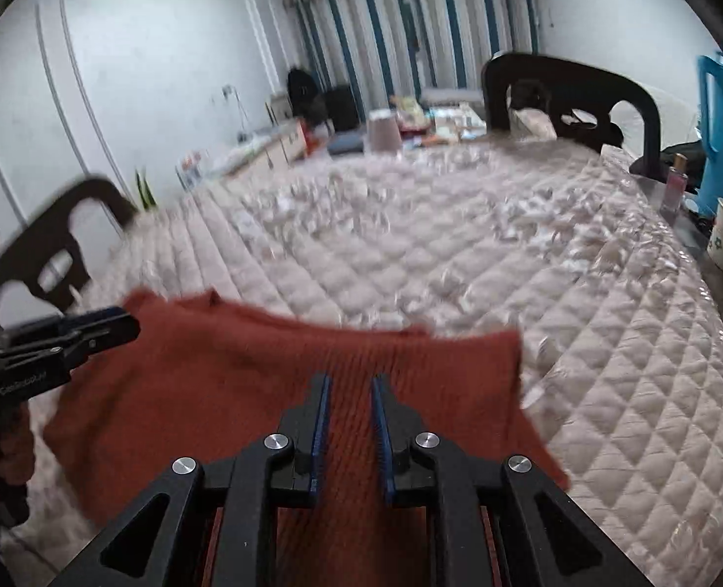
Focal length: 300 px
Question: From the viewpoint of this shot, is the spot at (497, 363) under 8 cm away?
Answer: no

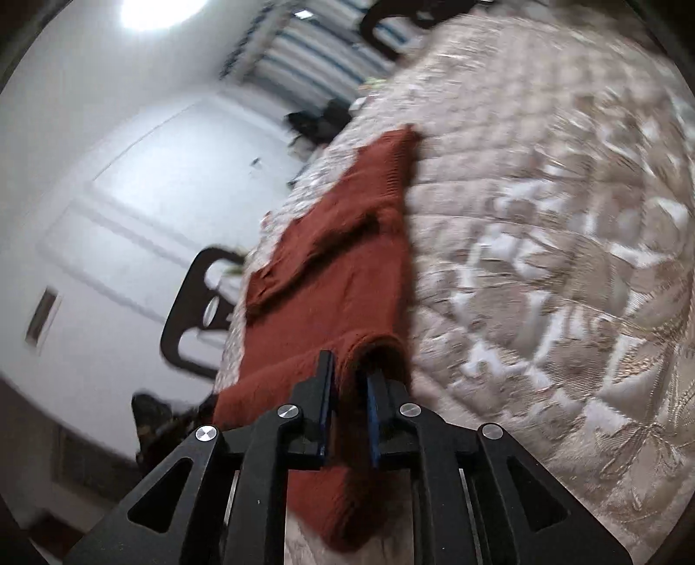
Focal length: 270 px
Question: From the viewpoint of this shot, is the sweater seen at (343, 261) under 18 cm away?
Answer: no

